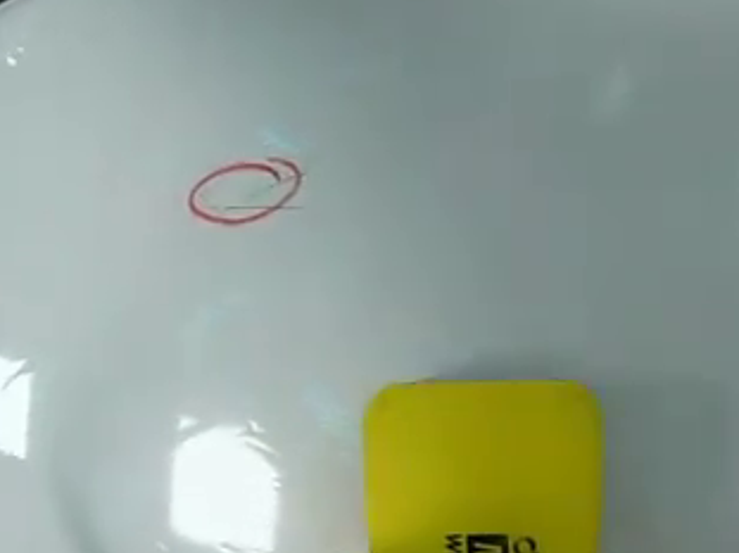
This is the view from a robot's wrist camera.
Q: am i right that the flat yellow eraser at (483, 485) is further from camera than the point at (115, 314)
Answer yes or no.
A: No
Q: the depth at the point at (659, 371) (inches)?
A: 4.3 inches
Q: ok so the point at (633, 426) and the point at (79, 421), which one is further away from the camera in this shot
A: The point at (79, 421)
Q: Can you tell how far the point at (657, 34) is from the camera (inches)?
A: 5.2 inches
Q: Between the point at (79, 421) and the flat yellow eraser at (483, 485), what's the distance (inches)?
A: 5.5 inches
Q: Please estimate how far the point at (659, 371) lies from the point at (314, 509). Measure in inches.
A: 3.9 inches
Q: Is the point at (314, 509) out past 3 inches from the camera? Answer yes or no.
A: Yes
